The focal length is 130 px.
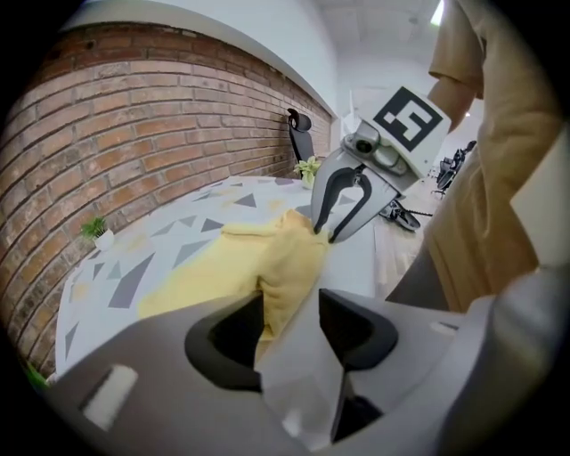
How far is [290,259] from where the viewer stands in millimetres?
140

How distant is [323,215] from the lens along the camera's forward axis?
167mm

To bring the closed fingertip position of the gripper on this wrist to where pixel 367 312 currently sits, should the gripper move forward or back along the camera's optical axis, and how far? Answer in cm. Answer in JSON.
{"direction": "back", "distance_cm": 5.7}

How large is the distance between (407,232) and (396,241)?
339 mm

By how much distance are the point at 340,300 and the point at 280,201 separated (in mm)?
289

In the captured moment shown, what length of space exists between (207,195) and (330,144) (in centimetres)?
275.2

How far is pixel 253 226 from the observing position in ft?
0.678

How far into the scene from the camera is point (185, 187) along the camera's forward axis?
43.5 centimetres

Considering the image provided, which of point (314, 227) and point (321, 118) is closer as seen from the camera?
point (314, 227)

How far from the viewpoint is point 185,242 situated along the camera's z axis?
210mm

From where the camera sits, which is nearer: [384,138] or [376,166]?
[384,138]

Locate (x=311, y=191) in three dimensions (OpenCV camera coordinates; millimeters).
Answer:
(74, -106, 388)

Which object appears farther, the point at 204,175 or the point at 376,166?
the point at 204,175

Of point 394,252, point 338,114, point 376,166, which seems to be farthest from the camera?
point 338,114

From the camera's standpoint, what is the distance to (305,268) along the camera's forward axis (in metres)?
0.137

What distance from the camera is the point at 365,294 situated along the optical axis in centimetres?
12.5

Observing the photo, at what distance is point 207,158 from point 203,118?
0.547 ft

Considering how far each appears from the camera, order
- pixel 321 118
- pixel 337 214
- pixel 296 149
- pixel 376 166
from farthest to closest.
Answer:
pixel 321 118
pixel 296 149
pixel 337 214
pixel 376 166

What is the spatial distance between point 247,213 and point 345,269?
0.225 metres

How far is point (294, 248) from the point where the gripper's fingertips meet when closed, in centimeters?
5.3

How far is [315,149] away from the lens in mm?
1649

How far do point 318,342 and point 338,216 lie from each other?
0.219 m

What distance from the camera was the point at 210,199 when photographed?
1.247 ft

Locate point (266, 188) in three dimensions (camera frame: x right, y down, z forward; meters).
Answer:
(-0.065, -0.127, 0.432)

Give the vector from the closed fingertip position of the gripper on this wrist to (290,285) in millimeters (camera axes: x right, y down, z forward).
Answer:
(-4, 4, 13)

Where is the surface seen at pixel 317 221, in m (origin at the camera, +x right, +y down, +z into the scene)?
(0.040, -0.007, 0.169)

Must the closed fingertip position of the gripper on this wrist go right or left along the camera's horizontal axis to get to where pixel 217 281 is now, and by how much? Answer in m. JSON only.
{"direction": "left", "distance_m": 0.092}
